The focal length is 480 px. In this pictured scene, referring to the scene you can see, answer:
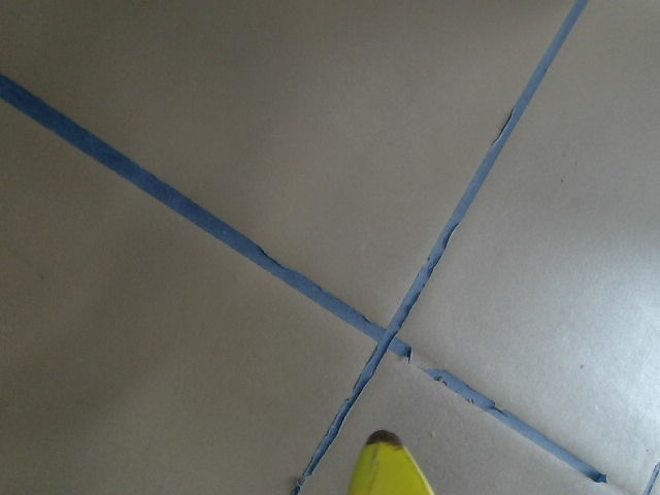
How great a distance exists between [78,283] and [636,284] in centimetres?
46.7

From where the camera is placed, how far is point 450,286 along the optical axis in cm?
35.0

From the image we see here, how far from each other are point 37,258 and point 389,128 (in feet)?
0.700

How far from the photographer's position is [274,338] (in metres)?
0.293

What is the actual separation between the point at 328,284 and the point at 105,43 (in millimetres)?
179

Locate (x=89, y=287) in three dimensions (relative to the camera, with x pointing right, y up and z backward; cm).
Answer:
(-12.3, -1.9, -24.4)

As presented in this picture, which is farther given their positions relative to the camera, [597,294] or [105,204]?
[597,294]

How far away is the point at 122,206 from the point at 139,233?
0.053 feet

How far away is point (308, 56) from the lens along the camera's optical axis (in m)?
0.281

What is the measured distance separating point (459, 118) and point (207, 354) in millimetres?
229

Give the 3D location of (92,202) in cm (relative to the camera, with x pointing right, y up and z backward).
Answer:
(-11.9, 2.4, -24.0)

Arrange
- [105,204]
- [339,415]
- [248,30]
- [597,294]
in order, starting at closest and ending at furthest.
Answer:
1. [105,204]
2. [248,30]
3. [339,415]
4. [597,294]

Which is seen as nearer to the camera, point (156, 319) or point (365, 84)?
point (156, 319)

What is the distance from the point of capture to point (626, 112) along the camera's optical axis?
41.5cm

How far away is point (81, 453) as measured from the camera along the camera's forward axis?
0.827ft

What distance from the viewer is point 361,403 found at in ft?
1.075

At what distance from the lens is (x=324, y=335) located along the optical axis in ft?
1.011

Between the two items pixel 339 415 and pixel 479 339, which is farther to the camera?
pixel 479 339

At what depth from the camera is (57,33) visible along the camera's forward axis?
22.5cm

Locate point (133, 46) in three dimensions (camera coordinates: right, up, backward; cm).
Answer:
(-9.9, 10.2, -24.0)

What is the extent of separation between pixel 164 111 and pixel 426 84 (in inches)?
6.71

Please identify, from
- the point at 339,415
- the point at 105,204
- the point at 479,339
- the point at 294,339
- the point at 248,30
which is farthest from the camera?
the point at 479,339

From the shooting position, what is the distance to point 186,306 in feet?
0.877
